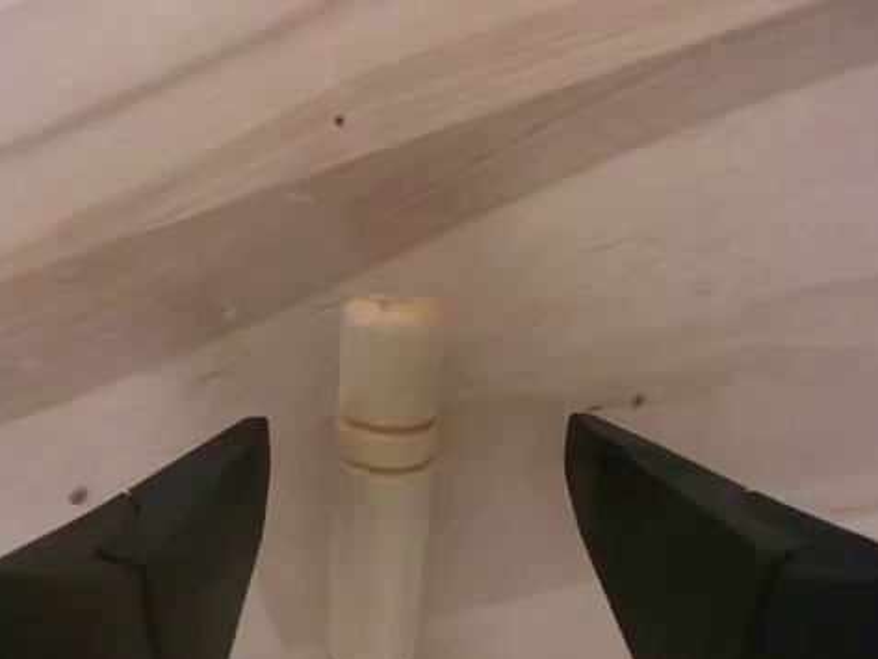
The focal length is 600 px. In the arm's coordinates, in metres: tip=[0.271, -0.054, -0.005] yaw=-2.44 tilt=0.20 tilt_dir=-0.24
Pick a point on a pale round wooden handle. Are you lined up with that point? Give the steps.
Pale round wooden handle: pixel (385, 472)
Going straight down, the gripper lands at: (422, 439)
Gap right in the image ≈ -0.006 m
Gap up in the image ≈ -0.003 m
Image right, in the arm's axes = (cos(yaw), sin(yaw)) = (cos(-2.44), sin(-2.44)) = (-0.764, -0.645)
Image up, in the arm's axes = (-sin(yaw), cos(yaw)) = (0.645, -0.764)
Move = gap right × image right + gap up × image up = -0.006 × (-0.764, -0.645) + (-0.003) × (0.645, -0.764) = (0.003, 0.006) m
Goal = tip + move = (0.271, -0.054) + (0.003, 0.006) = (0.274, -0.048) m
Distance to move = √(0.003² + 0.006²) = 0.007 m
Lined up (within 0.02 m)? 0.007 < 0.02, so yes
